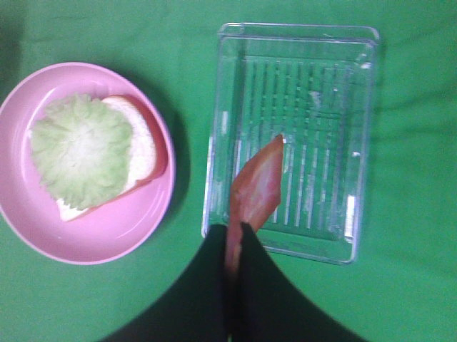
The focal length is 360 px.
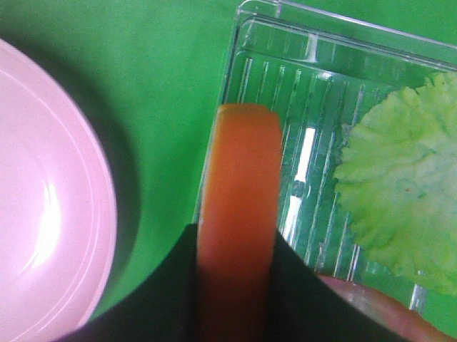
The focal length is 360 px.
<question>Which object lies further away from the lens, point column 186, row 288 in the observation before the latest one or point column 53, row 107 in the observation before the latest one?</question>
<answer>Point column 53, row 107 in the observation before the latest one.</answer>
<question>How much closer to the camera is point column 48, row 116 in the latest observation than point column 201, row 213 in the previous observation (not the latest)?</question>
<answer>6.8 in.</answer>
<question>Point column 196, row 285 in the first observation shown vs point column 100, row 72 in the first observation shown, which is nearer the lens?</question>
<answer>Point column 196, row 285 in the first observation shown.</answer>
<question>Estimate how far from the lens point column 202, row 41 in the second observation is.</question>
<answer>8.6 in.</answer>
